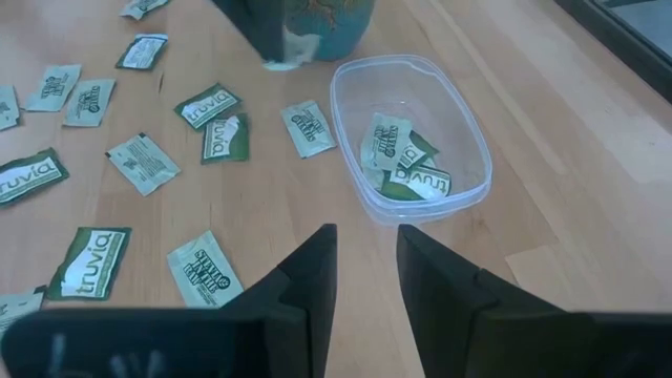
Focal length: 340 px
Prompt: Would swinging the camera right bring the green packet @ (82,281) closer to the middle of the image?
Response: No

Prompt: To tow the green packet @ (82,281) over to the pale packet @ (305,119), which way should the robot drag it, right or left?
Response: Right

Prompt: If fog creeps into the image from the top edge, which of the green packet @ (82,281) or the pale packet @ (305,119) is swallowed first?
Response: The pale packet

